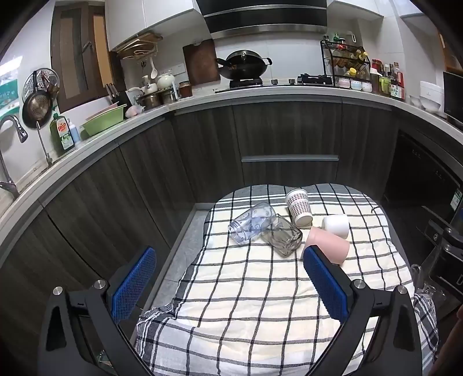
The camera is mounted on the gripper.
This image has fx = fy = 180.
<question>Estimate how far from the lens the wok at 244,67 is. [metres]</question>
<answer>Approx. 0.85 m.</answer>
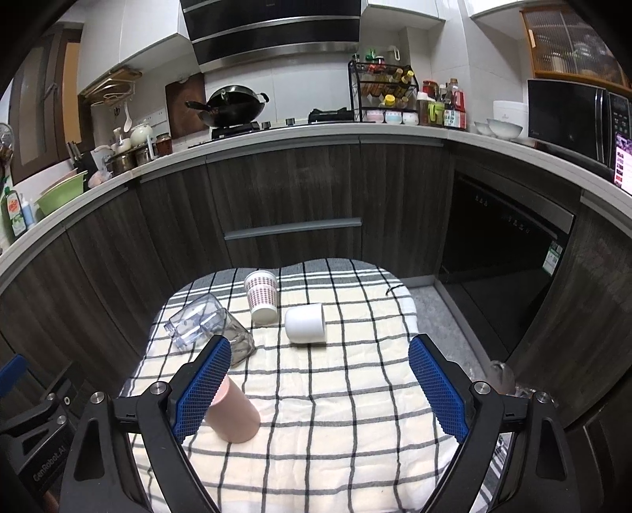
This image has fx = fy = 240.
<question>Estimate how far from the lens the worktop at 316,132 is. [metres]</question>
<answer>Approx. 0.77 m.</answer>
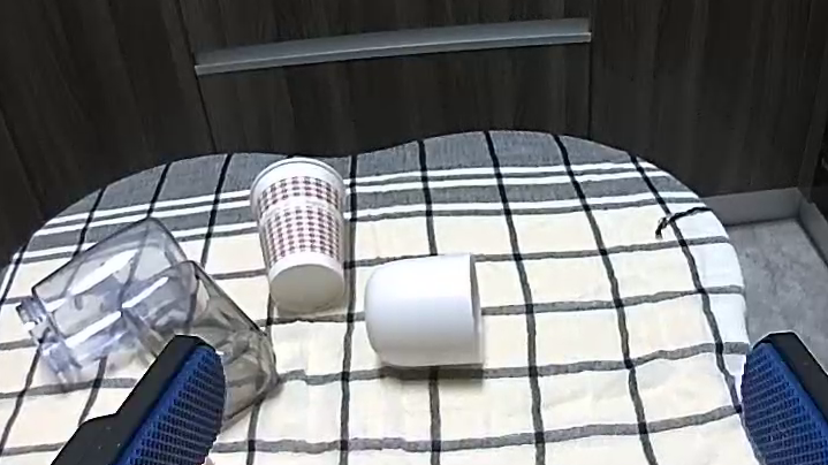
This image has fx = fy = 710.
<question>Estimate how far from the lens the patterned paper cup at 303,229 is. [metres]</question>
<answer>Approx. 0.47 m.</answer>
